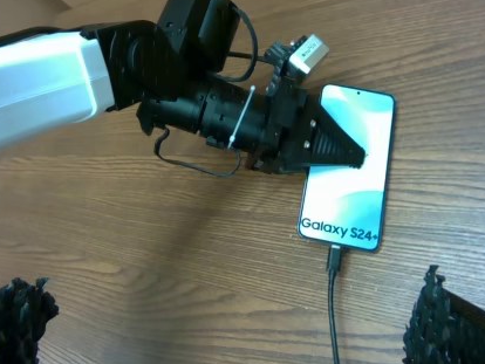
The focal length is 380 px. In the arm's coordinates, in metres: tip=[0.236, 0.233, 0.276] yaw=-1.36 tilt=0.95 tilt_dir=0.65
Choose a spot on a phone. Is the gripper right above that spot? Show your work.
Phone: at (341, 221)
Going straight down, the gripper lands at: (405, 317)
Offset right in the picture ≈ -0.042 m
Offset up in the picture ≈ 0.086 m
Picture right, in the arm's axes = (cos(yaw), sin(yaw)) = (cos(-1.36), sin(-1.36)) = (0.209, -0.978)
Picture up, in the arm's axes = (-sin(yaw), cos(yaw)) = (0.978, 0.209)
Move = offset right × picture right + offset up × picture up = -0.042 × (0.209, -0.978) + 0.086 × (0.978, 0.209) = (0.075, 0.059) m
Goal = tip + move = (0.236, 0.233) + (0.075, 0.059) = (0.311, 0.292) m
Distance to move = √(0.075² + 0.059²) = 0.095 m
Lined up (within 0.02 m)? 0.095 ≥ 0.02, so no
